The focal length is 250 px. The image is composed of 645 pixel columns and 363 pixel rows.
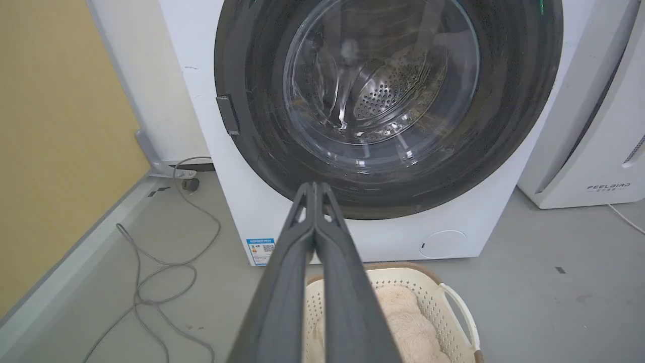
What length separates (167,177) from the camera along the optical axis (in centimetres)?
110.2

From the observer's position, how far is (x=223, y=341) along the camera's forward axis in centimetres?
55.1

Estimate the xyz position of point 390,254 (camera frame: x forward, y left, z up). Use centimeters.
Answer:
(62.8, -18.3, -20.5)

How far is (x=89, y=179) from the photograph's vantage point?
77.8 centimetres

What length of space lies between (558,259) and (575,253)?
62 mm

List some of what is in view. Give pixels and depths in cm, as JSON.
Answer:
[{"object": "door", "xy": [504, 126], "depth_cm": 37.9}]

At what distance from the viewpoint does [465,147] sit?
412 mm

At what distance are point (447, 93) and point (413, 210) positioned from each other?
0.223m

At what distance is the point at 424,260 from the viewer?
675 mm

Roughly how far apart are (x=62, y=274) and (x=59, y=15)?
0.761 m

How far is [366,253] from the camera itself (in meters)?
0.623

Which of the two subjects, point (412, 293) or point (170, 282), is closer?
point (412, 293)

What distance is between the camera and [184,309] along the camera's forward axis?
0.622 meters

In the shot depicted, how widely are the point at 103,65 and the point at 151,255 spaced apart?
66.2cm

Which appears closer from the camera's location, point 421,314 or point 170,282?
point 421,314

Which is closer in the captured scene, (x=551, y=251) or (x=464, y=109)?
(x=464, y=109)

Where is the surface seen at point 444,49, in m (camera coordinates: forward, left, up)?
(0.378, -0.197, 0.195)

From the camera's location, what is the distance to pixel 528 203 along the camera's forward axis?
0.811 meters
